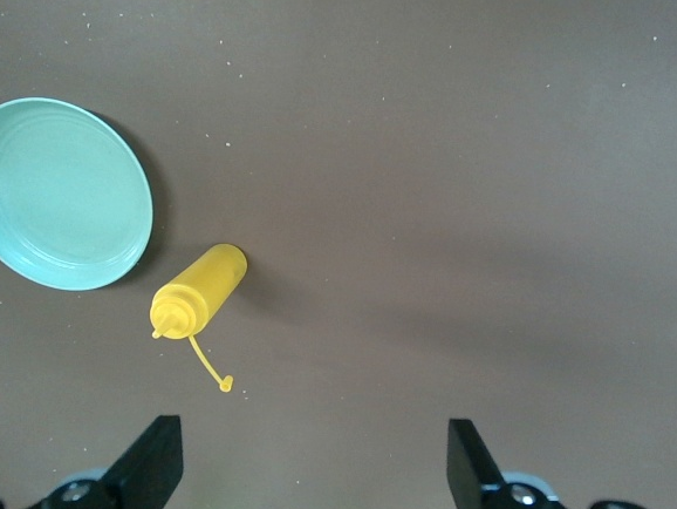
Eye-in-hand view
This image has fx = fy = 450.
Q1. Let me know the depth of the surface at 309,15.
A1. ~0.430 m

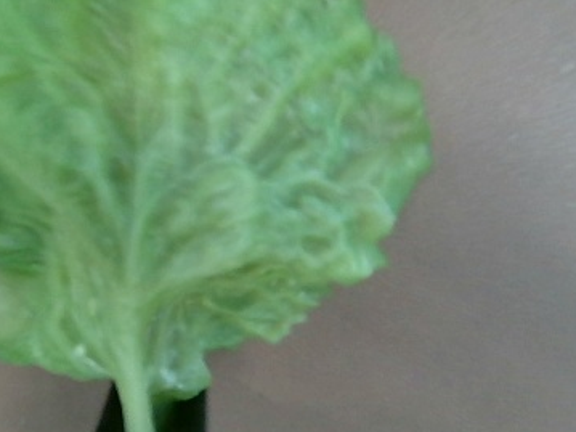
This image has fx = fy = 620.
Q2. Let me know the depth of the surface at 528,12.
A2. ~0.138 m

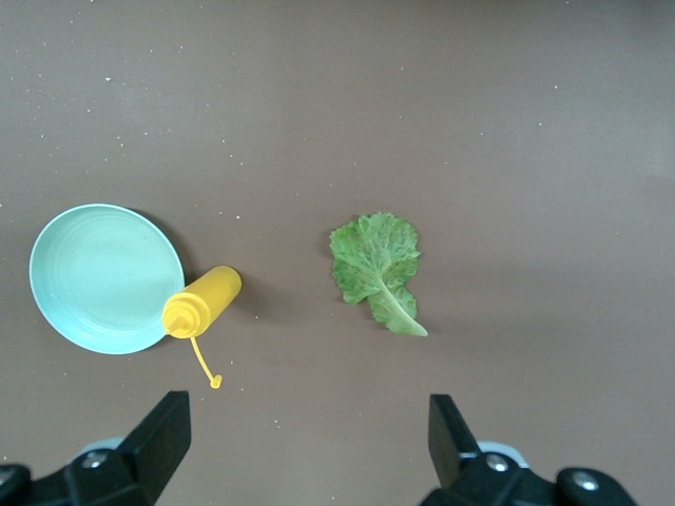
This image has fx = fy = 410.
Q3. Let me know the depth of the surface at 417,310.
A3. ~0.545 m

